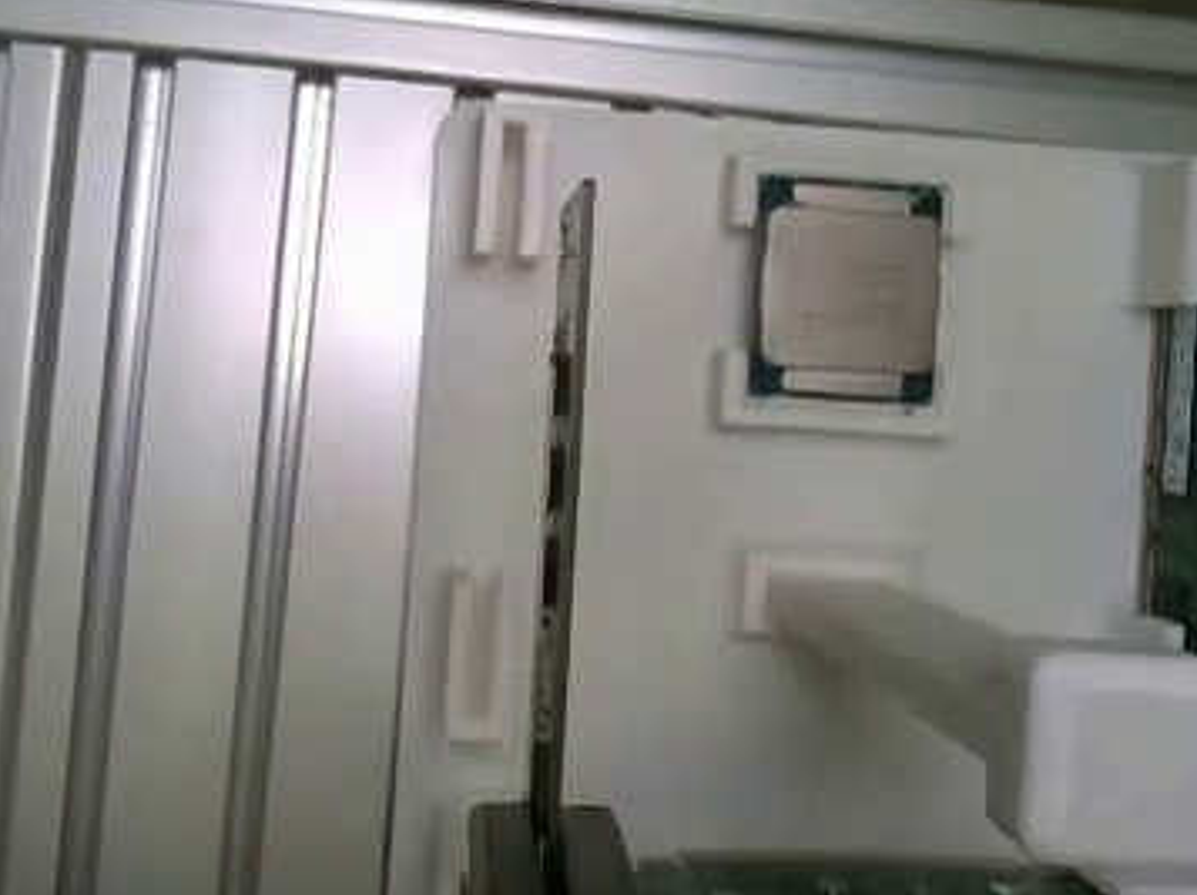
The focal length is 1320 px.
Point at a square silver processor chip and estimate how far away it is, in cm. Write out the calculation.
Location: (846, 310)
Edge pixels: (844, 398), (853, 184)
Size in the image = √((853 - 844)² + (398 - 184)²) = 214 px
Real size ≈ 5.1 cm
Depth = focal length × real size / size in the image = 1320 × 5.1 / 214 = 31.5 cm
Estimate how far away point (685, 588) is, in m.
0.322
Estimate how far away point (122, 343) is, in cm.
32.7
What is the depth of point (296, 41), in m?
0.329
